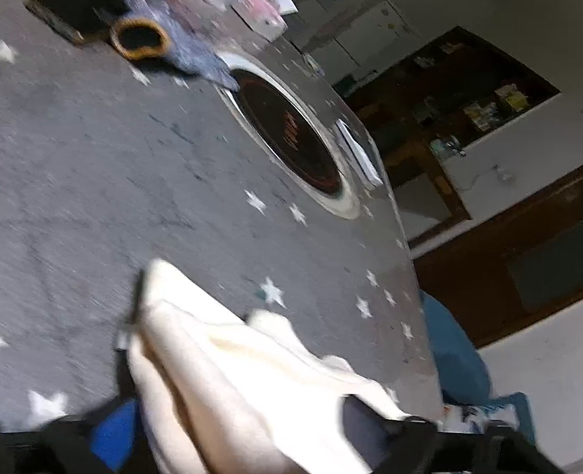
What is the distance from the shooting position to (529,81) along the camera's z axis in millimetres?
2899

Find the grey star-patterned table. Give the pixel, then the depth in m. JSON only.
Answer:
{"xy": [31, 209], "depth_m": 0.156}

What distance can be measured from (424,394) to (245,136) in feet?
1.224

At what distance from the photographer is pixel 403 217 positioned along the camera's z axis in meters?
3.045

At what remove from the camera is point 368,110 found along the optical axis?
2737 mm

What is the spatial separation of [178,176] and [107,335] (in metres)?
0.140

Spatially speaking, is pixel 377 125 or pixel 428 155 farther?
pixel 377 125

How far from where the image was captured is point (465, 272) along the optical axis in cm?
248.5

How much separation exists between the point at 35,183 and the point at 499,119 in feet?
12.005

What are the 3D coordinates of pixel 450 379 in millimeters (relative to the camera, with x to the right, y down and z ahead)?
(643, 531, 1372)

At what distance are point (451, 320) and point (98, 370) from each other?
143.9cm

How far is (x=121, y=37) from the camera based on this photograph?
0.289 meters

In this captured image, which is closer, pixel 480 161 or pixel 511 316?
pixel 511 316

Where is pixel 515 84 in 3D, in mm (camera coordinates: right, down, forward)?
(2105, -1501, 3012)

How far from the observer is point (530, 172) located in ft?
7.859

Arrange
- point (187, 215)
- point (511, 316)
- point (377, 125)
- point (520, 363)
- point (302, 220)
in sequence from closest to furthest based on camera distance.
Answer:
point (187, 215) < point (302, 220) < point (520, 363) < point (511, 316) < point (377, 125)

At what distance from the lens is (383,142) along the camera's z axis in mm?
3486

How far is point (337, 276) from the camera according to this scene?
39.2 centimetres

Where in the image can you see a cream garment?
(220,372)
